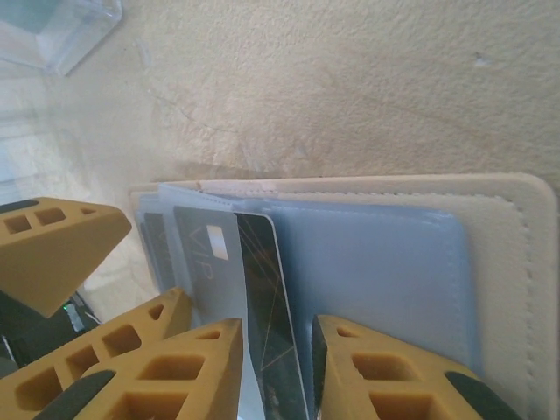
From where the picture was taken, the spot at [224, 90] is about ten centimetres away.
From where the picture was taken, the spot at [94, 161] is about twenty-one centimetres away.
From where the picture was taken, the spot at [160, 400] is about six centimetres away.
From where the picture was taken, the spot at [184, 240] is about thirteen centimetres away.
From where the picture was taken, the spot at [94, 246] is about sixteen centimetres away.
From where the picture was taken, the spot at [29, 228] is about fifteen centimetres away.
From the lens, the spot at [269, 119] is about nine centimetres away.
